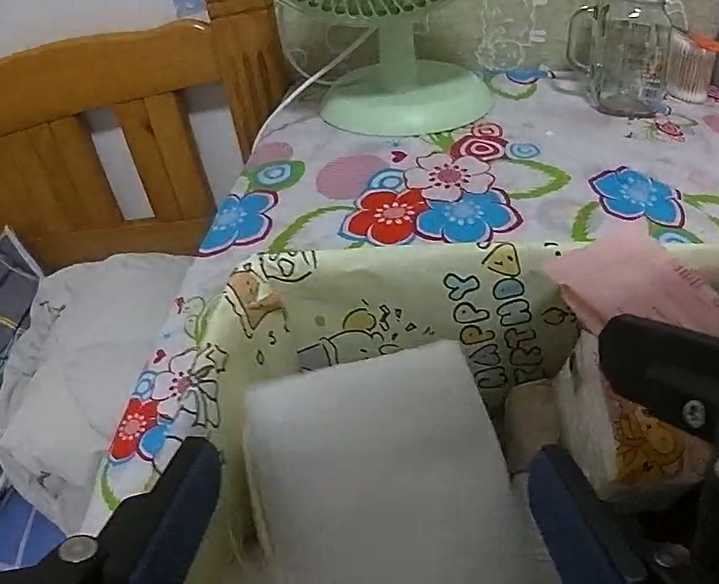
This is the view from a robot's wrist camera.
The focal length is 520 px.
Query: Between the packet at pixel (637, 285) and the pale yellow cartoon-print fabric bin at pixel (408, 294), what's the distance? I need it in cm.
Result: It comes to 7.7 centimetres.
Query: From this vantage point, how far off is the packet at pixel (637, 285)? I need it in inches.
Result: That's 4.7 inches.
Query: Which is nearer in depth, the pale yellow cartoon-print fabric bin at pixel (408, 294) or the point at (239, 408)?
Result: The point at (239, 408).
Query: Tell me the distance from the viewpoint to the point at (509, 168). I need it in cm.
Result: It's 39.3 centimetres away.
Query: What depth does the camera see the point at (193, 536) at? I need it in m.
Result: Maybe 0.088 metres.
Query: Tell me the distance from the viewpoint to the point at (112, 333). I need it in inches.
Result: It's 17.3 inches away.
